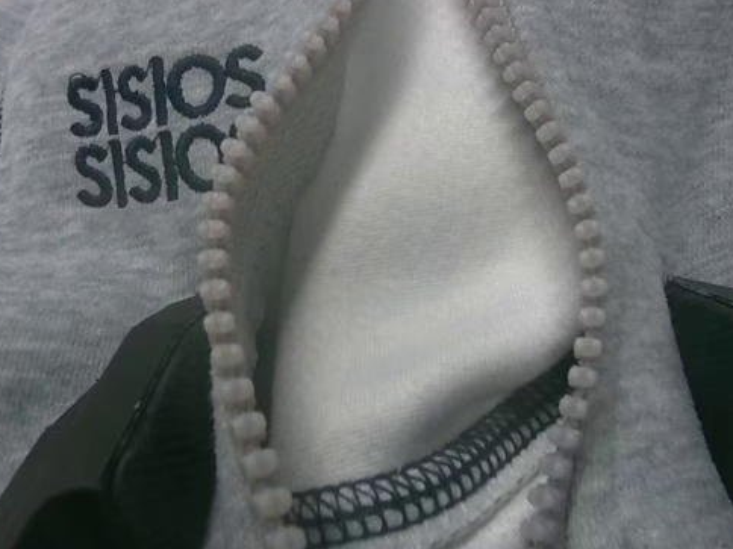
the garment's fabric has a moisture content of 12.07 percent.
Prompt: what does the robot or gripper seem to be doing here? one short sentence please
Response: it seems to be handling a zip-up garment, maybe to open or close its zipper.

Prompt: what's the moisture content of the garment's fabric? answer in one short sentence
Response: the fabric's moisture content is 12.07 percent.

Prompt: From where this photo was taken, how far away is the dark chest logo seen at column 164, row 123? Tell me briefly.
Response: 10.1 centimetres from the camera.

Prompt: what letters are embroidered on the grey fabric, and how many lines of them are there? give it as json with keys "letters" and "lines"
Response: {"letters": "sisios", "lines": 2}

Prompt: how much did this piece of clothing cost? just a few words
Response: can't tell from the photo

